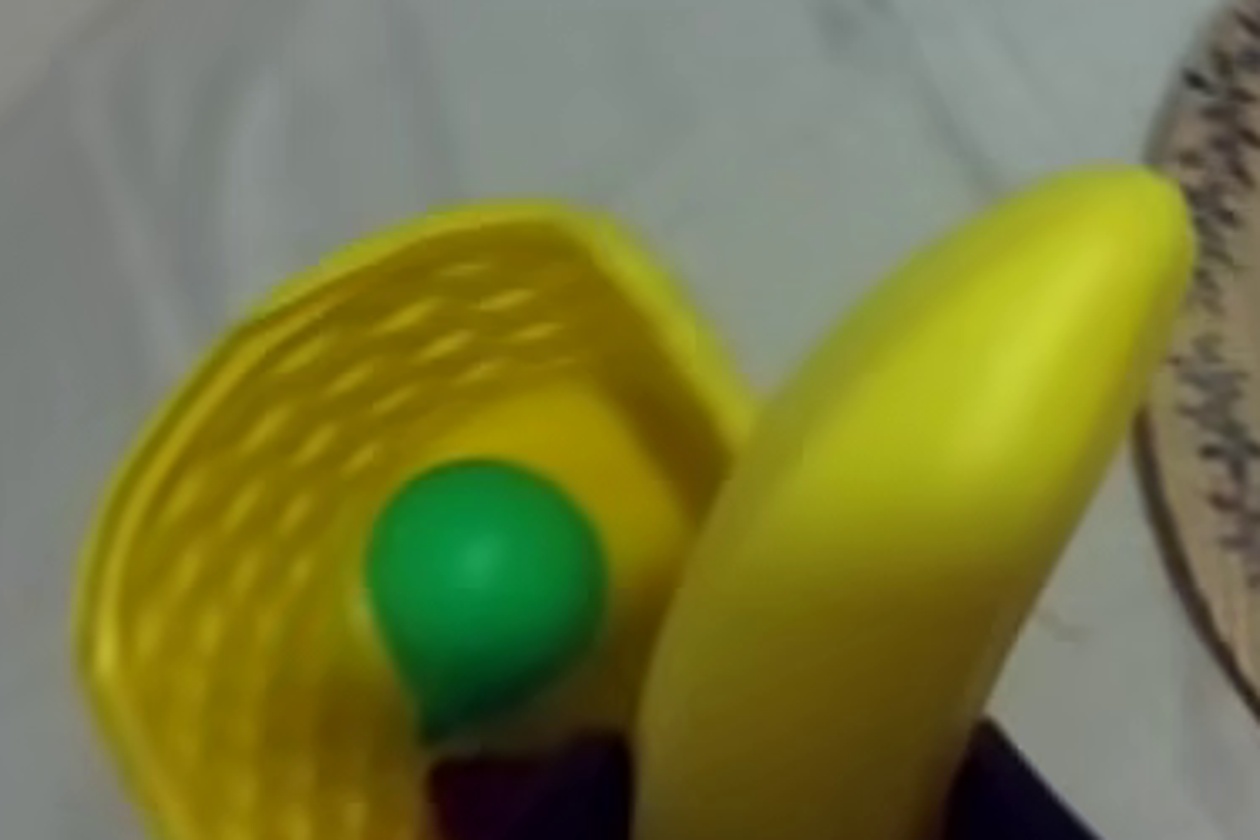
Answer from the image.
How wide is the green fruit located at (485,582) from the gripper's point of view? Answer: Roughly 2.5 inches.
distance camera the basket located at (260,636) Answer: Its depth is about 13.1 inches.
